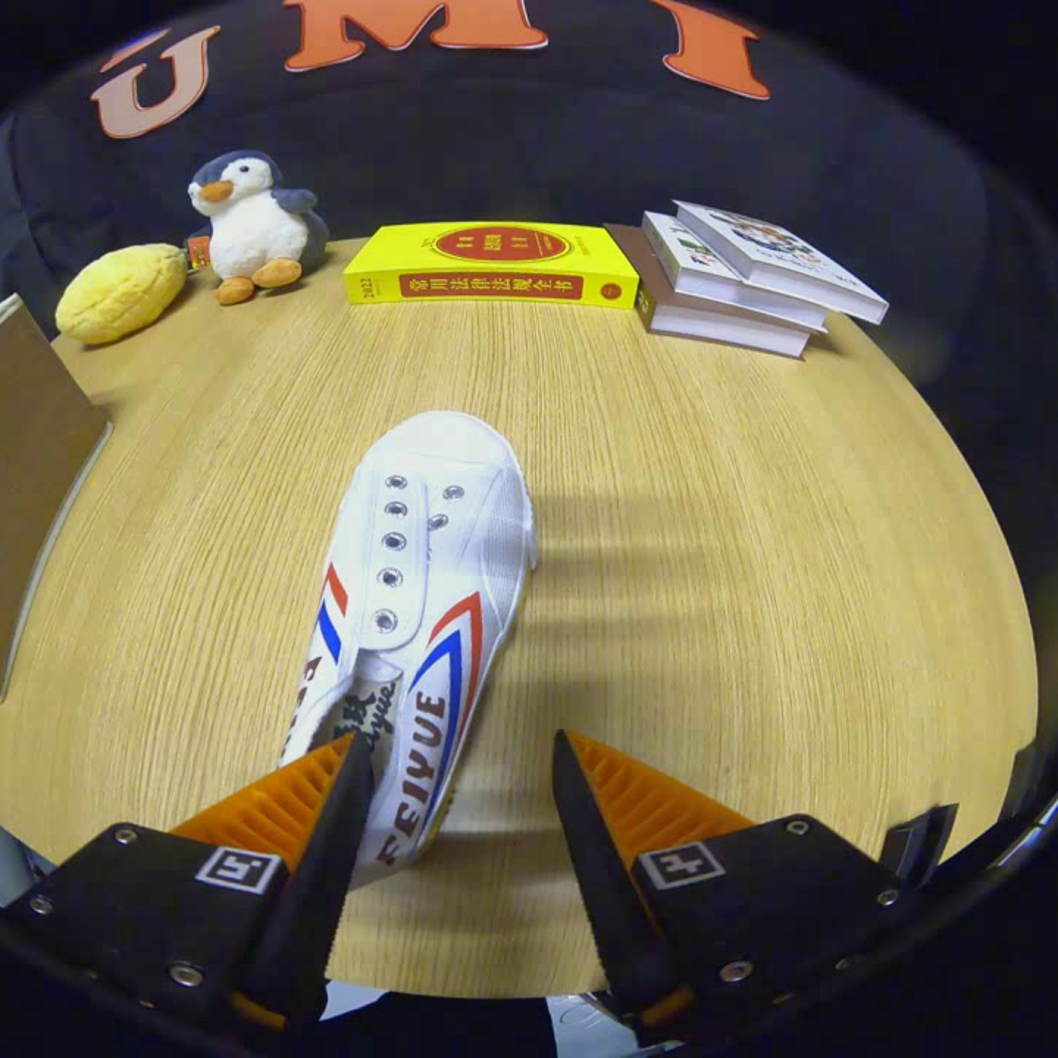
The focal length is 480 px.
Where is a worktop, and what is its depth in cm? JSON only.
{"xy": [753, 588], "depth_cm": 21.0}
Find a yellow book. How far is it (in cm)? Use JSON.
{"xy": [491, 265], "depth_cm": 34.2}
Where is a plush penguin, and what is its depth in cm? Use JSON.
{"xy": [253, 219], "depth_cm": 35.3}
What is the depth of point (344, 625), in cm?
16.4
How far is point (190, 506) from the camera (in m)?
0.266
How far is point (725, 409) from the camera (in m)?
0.279
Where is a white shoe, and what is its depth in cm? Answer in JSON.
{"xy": [420, 588], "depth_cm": 17.3}
